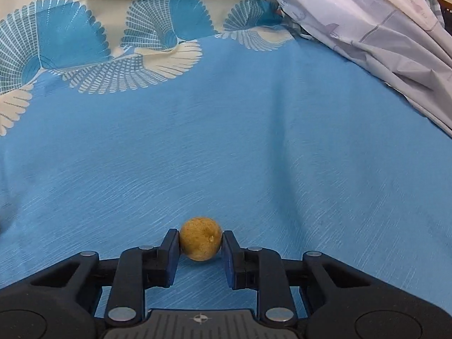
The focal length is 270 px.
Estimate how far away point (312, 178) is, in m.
0.191
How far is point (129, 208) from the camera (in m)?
0.178
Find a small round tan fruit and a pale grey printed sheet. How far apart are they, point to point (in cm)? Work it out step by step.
Small round tan fruit: at (200, 238), depth ≈ 12.6 cm
Pale grey printed sheet: at (383, 17), depth ≈ 40.1 cm
Difference across the image ≈ 53.5 cm
Depth difference = 40.1 - 12.6 = 27.5 cm
Distance = sqrt(difference across the image^2 + depth difference^2) = sqrt(53.5^2 + 27.5^2) = 60.2 cm
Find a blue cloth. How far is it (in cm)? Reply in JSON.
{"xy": [276, 156], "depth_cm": 21.8}
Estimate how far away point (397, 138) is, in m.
0.240
